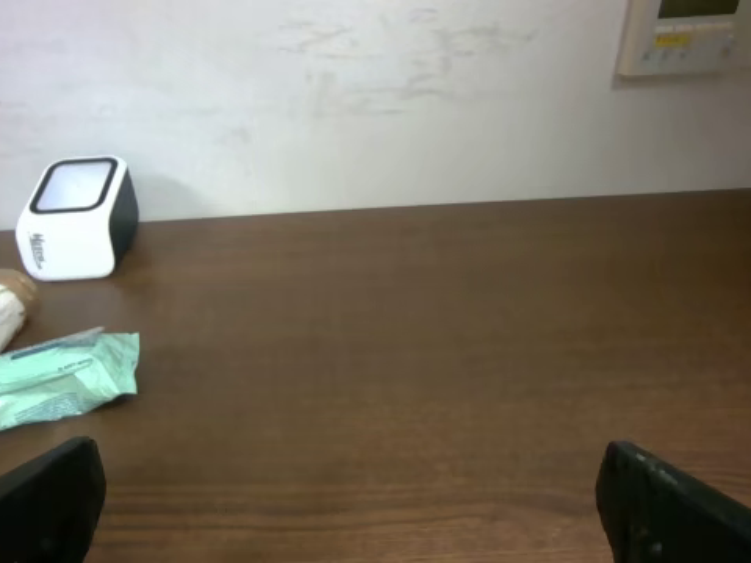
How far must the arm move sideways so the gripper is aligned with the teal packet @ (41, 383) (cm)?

left by 20.0

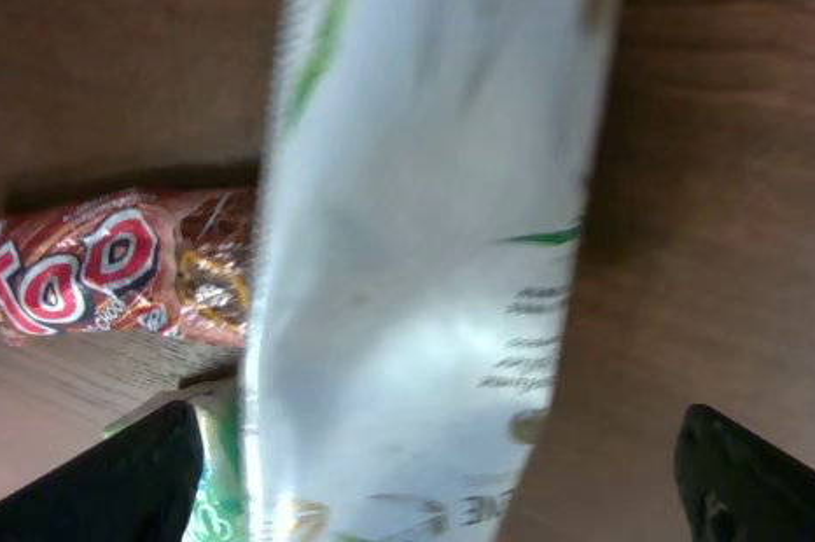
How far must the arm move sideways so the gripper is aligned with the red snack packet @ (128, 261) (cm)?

left by 9.0

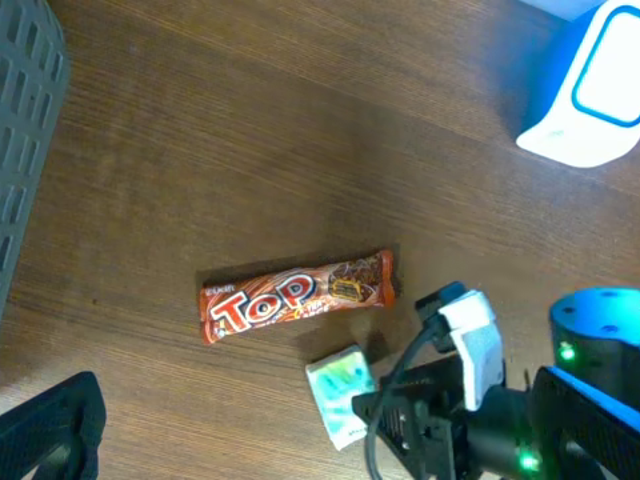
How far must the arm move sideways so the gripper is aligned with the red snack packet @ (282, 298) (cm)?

left by 3.4

